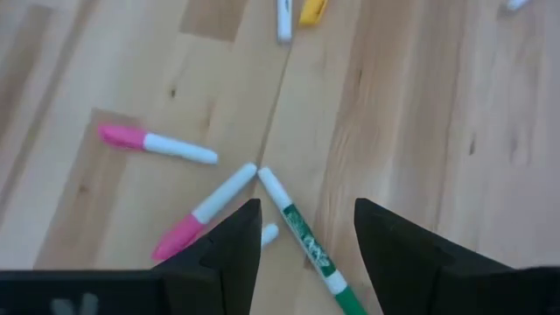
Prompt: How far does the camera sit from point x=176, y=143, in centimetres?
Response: 18.9 cm.

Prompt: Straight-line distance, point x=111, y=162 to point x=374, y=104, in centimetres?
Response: 18.9 cm.

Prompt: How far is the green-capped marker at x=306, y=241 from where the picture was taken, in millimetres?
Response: 176 mm.

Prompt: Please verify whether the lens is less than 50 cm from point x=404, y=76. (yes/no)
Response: Yes.

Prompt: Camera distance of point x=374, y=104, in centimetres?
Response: 19.8 cm.

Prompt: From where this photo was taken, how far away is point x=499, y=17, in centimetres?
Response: 20.7 cm.

